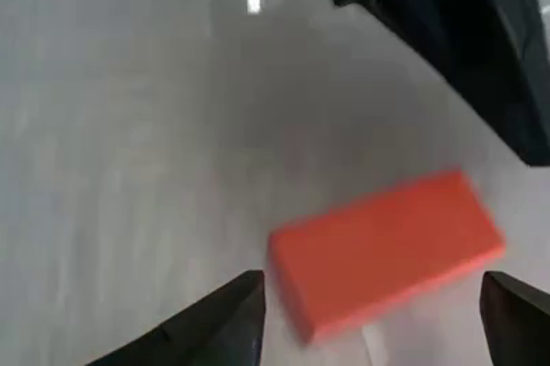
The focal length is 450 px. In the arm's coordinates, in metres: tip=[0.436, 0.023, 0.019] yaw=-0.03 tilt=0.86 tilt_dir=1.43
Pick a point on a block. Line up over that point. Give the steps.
Block: at (386, 253)
Going straight down, the gripper lands at: (360, 308)
Offset right in the image ≈ 0.008 m
Offset up in the image ≈ 0.016 m
Image right, in the arm's axes = (cos(yaw), sin(yaw)) = (cos(-0.03), sin(-0.03)) = (1.000, -0.030)
Image up, in the arm's axes = (-sin(yaw), cos(yaw)) = (0.030, 1.000)
Move = offset right × image right + offset up × image up = 0.008 × (1.000, -0.030) + 0.016 × (0.030, 1.000) = (0.008, 0.016) m
New position = tip + move = (0.436, 0.023) + (0.008, 0.016) = (0.444, 0.039) m
Distance to move = √(0.008² + 0.016²) = 0.018 m
Lined up before the move (within 0.02 m)? 0.018 < 0.02, so yes
